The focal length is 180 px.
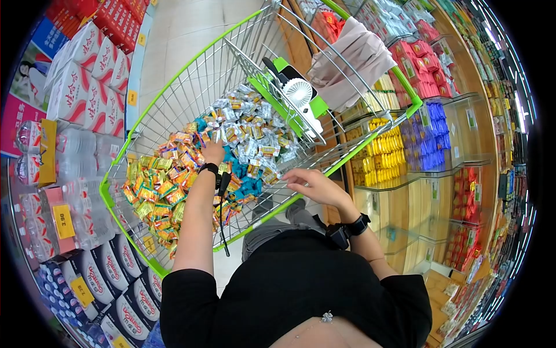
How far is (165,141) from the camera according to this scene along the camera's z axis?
1.999 feet

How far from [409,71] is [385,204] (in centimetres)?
67.4

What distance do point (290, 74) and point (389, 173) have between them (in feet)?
2.025

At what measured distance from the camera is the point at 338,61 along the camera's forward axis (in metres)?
0.521

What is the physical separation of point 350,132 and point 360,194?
0.295 m

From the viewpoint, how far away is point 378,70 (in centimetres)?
41.1

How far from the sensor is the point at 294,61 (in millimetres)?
1141

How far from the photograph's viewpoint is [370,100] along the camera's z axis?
1.931ft

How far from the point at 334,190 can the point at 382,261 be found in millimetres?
204

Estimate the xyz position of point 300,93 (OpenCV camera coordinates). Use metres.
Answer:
(0.083, -0.193, 0.443)

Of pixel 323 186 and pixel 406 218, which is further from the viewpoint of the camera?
pixel 406 218

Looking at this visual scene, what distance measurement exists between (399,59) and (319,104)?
470 mm

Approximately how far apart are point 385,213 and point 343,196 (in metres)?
0.697

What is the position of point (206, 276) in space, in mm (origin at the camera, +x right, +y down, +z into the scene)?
(-94, 165, 216)

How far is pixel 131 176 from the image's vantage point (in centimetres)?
50.3

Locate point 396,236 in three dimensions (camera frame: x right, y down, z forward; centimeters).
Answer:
(68.3, 38.2, 71.9)

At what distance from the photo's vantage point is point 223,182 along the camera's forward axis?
1.588ft

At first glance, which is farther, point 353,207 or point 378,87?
point 378,87

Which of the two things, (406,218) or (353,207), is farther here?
(406,218)

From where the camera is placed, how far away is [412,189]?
62.2 cm

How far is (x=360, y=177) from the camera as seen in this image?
28.04 inches
